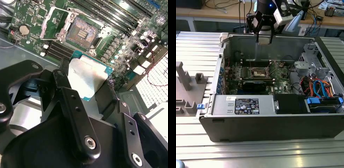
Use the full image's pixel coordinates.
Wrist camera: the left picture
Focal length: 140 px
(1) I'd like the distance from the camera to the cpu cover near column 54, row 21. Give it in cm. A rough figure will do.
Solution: Approx. 28 centimeters.
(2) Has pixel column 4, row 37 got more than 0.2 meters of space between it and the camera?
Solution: Yes.
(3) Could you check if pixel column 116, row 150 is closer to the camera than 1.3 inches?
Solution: No.
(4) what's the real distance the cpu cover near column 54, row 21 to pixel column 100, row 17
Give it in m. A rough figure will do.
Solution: Approx. 0.09 meters.
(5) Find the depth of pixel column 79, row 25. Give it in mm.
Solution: Approx. 283 millimeters.
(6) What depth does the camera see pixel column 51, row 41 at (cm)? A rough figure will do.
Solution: Approx. 30 centimeters.
